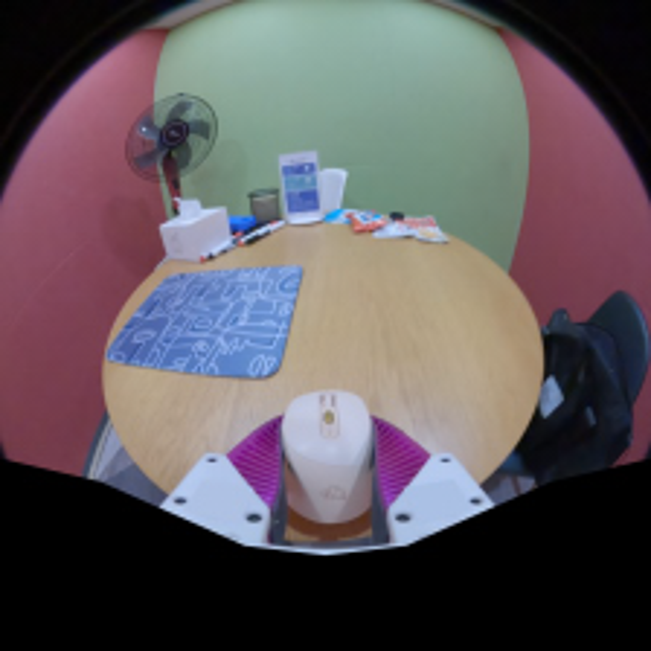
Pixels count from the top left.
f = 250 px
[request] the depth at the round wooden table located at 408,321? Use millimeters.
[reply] That's 327 mm.
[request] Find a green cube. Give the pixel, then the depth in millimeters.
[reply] I don't see the green cube anywhere in the frame.
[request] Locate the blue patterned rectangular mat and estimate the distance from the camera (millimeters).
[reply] 210,318, 343 mm
